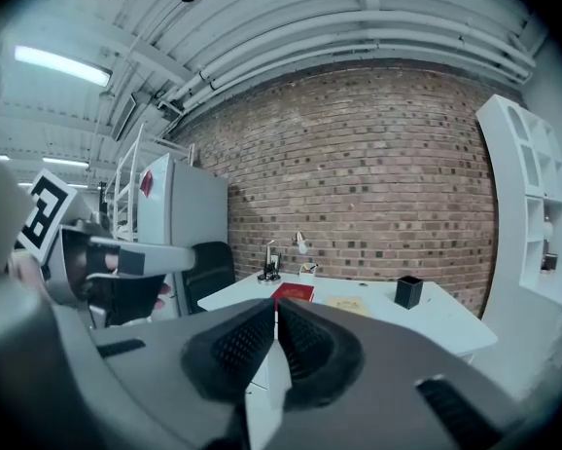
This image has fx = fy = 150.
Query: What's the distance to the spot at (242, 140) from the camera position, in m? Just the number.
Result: 1.182
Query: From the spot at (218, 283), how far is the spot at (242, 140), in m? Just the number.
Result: 1.203
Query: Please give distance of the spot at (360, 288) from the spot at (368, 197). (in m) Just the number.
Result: 0.542
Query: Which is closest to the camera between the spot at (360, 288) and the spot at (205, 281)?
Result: spot at (360, 288)
